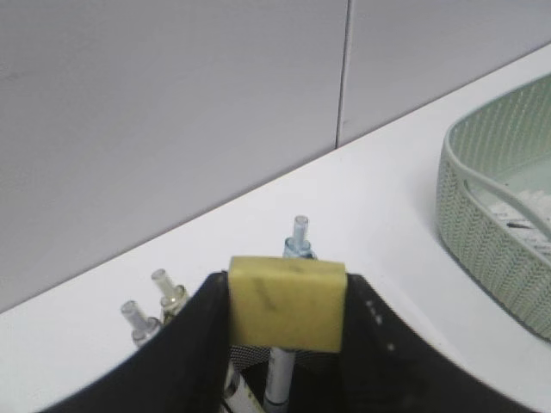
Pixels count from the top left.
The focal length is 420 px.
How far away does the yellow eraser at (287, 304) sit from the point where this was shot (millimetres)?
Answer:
110 millimetres.
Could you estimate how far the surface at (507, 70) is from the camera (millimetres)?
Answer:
458 millimetres.
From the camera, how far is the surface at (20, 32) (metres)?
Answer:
0.196 metres.
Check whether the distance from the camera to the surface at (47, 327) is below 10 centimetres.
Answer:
No.
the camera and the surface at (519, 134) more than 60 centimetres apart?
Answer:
No.
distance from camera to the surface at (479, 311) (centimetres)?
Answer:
27.4 centimetres.
